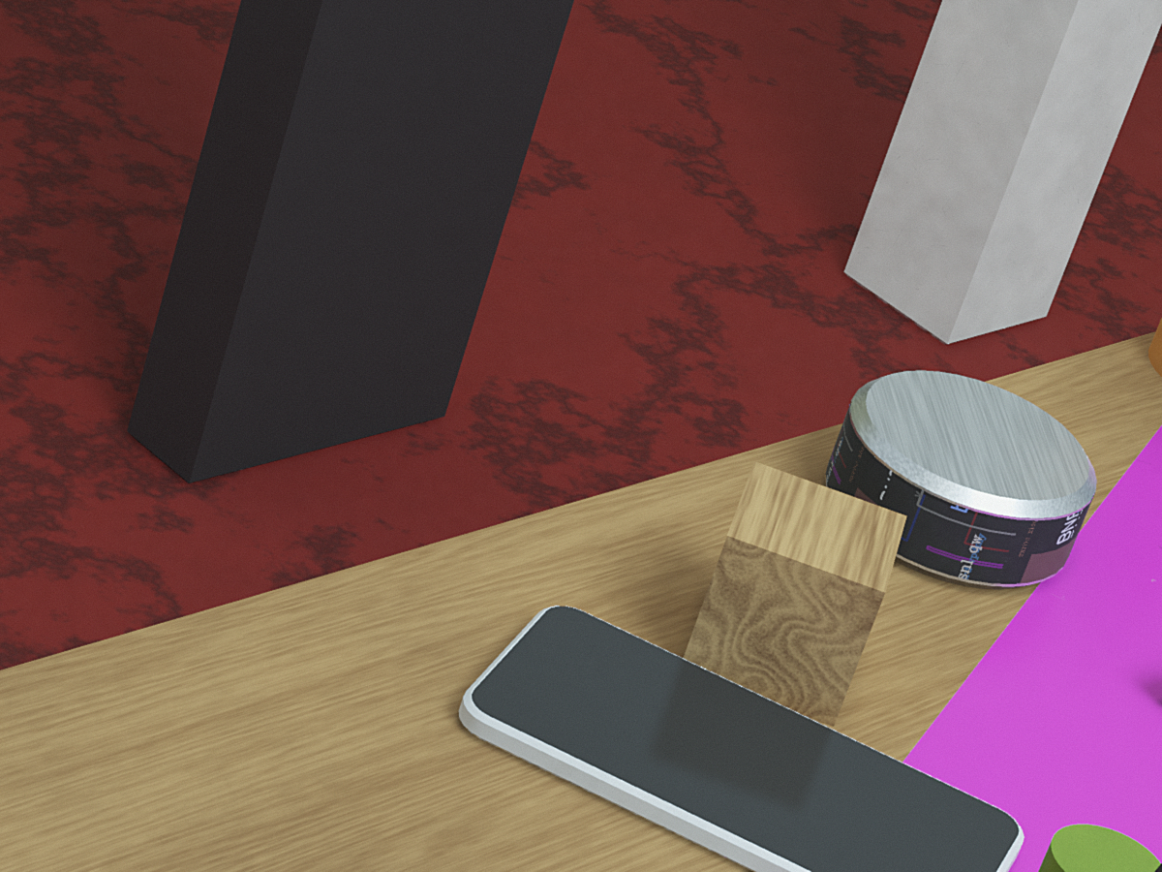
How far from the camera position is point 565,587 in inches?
46.74

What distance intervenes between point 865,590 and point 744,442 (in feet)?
5.401

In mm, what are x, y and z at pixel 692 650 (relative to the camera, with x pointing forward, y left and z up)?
(1161, -33, -64)

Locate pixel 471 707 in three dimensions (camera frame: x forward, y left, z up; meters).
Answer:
(1.102, 0.031, -0.077)

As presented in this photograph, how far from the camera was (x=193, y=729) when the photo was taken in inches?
42.07

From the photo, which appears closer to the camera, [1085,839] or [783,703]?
[1085,839]

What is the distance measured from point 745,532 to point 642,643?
1.81 inches

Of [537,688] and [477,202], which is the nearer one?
[537,688]

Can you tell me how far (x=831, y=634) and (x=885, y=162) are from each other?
1.890 meters

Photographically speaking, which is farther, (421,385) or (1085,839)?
(421,385)

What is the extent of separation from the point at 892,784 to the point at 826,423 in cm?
172.2

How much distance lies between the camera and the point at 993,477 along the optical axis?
1251 millimetres

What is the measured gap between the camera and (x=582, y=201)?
9.995 ft

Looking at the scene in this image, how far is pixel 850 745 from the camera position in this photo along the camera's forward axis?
114.1 centimetres

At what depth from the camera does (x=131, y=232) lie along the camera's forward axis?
2.794 m

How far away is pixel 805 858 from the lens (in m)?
1.084

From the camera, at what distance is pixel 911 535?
1.247 meters
